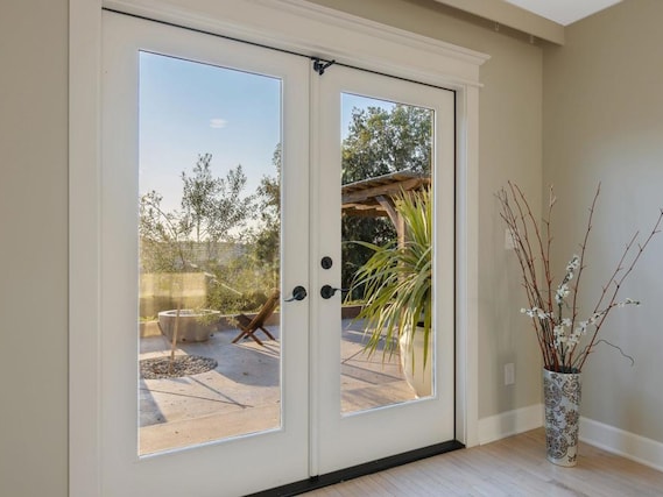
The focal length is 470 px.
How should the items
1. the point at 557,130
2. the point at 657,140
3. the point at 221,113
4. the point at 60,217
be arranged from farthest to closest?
the point at 557,130 > the point at 657,140 > the point at 221,113 > the point at 60,217

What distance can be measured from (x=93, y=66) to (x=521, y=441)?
2970 millimetres

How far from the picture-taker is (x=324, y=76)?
2.33 m

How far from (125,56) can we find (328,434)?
1951 mm

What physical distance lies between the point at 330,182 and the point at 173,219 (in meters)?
0.80

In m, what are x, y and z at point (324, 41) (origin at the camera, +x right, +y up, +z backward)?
(-0.03, 0.99, -2.23)

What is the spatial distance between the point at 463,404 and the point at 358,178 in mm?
1466

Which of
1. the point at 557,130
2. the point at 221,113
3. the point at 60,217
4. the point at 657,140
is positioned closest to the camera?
the point at 60,217

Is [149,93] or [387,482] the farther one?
[387,482]

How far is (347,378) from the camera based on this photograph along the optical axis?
2422 millimetres

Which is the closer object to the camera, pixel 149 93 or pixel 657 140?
pixel 149 93

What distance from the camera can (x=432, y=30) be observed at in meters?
2.62

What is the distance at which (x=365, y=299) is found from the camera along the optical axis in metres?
2.48

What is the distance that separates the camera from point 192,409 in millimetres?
2023

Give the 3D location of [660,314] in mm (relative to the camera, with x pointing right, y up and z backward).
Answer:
(1773, -358, -2556)

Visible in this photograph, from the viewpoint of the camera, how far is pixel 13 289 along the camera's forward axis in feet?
5.31

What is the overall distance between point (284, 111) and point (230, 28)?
0.42 m

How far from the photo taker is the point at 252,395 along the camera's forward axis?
84.9 inches

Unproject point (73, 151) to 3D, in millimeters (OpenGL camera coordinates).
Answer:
(-951, 357, -1702)

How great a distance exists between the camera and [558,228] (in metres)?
3.04

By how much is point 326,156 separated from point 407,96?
647 mm

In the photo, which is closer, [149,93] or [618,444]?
[149,93]

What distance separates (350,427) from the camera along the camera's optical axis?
2.41 metres
